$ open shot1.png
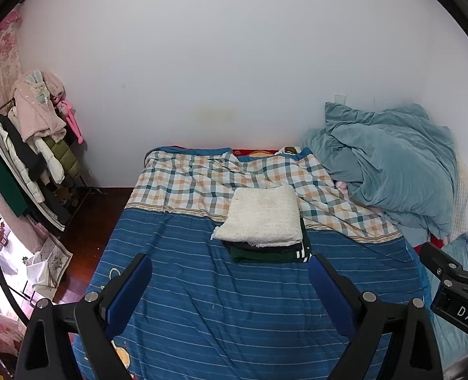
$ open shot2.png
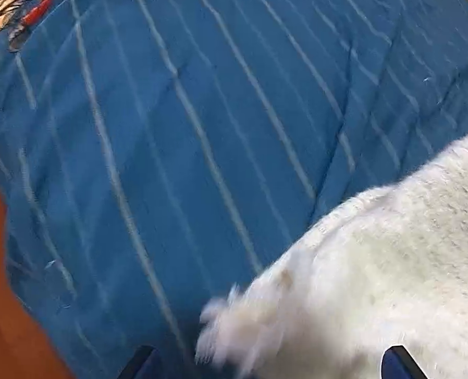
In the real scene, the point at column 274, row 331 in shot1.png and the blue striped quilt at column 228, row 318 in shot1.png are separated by 15.8cm, point to point.
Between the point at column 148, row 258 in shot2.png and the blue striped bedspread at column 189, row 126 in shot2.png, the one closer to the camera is the point at column 148, row 258 in shot2.png.
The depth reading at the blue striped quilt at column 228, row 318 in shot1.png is 54.3cm.
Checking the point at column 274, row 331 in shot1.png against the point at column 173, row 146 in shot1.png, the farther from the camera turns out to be the point at column 173, row 146 in shot1.png.
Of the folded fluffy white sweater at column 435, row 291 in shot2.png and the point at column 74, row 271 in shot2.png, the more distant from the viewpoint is the point at column 74, row 271 in shot2.png.
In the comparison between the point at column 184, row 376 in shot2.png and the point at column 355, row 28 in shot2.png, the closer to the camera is the point at column 184, row 376 in shot2.png.
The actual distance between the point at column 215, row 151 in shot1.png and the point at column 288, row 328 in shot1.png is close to 98.2cm.
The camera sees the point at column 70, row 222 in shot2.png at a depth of 18.1cm.
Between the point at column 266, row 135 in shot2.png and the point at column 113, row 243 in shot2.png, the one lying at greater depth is the point at column 266, row 135 in shot2.png.
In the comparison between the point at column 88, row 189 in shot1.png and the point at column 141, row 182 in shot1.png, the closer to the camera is the point at column 141, row 182 in shot1.png.
